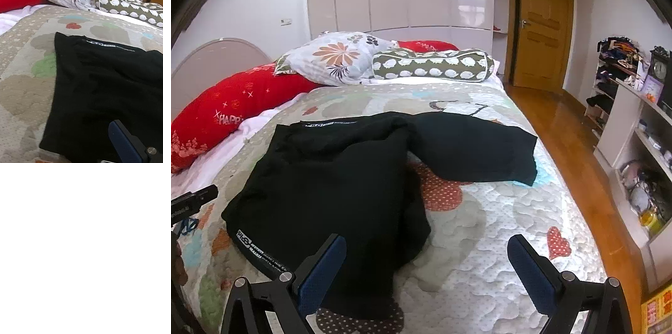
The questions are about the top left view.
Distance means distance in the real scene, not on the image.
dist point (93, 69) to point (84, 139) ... 12.9 cm
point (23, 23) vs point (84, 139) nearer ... point (84, 139)
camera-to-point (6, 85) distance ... 21.9 cm
